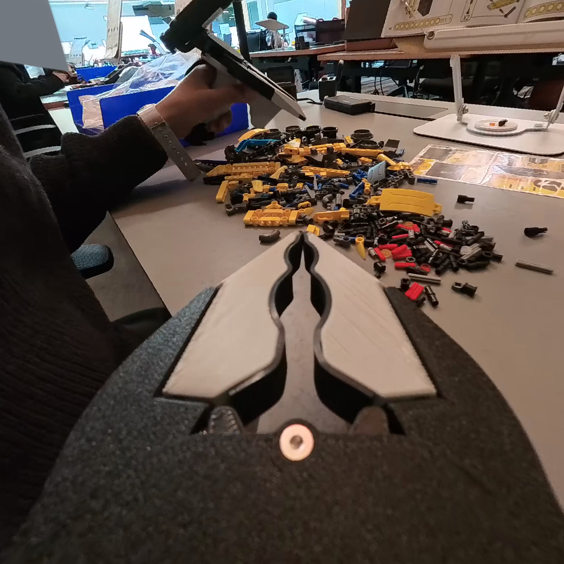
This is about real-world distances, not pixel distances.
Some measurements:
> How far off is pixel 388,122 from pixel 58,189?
Roughly 56.8 cm.
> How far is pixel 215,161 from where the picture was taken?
45.4 cm.
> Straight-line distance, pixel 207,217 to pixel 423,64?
Just about 196.0 cm.
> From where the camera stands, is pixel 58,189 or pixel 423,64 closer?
Pretty sure it's pixel 58,189.
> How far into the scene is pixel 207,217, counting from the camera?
About 33.2 cm.
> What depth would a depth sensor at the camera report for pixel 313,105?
Approximately 73.9 cm.
